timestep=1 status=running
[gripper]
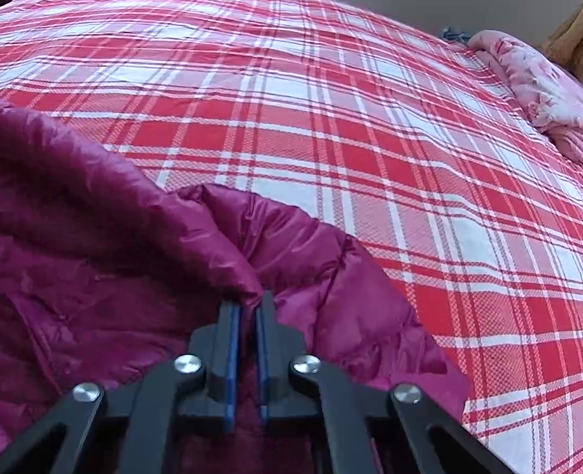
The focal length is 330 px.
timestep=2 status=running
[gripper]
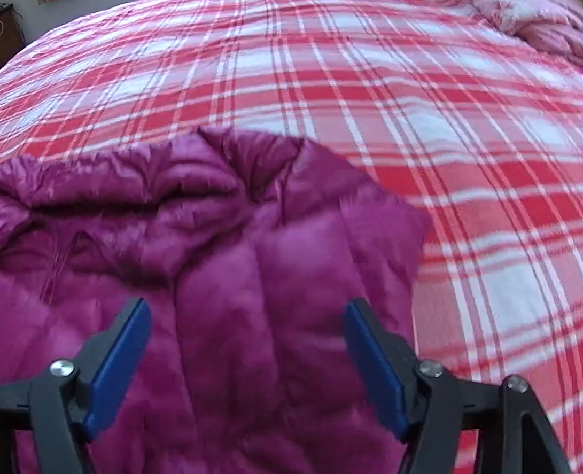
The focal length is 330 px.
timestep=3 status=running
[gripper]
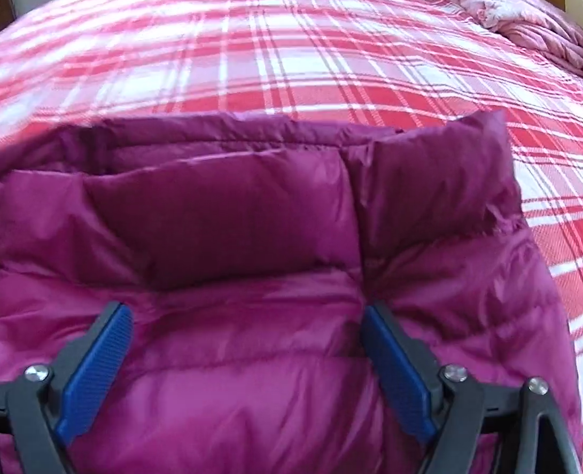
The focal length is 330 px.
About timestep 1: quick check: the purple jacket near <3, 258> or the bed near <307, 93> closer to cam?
purple jacket

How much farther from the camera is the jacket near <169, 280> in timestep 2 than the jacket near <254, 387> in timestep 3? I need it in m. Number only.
0.065

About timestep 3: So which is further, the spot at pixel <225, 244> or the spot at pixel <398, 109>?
spot at pixel <398, 109>

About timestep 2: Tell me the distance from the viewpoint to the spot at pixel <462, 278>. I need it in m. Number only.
0.169

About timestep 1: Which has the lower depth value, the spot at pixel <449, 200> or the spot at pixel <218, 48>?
spot at pixel <449, 200>

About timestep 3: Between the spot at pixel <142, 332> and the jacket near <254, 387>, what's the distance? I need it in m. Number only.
0.042

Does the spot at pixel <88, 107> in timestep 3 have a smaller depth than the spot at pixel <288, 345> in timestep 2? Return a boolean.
False

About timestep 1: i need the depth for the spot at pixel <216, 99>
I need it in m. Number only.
0.251

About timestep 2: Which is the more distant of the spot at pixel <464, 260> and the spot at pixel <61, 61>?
spot at pixel <61, 61>

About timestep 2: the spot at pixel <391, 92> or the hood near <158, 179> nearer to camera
hood near <158, 179>

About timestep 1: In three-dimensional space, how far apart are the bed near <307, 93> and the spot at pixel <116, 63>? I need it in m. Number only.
0.199

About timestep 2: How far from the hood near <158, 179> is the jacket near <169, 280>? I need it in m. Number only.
0.066

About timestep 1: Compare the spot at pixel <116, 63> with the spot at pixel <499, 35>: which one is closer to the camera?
spot at pixel <116, 63>

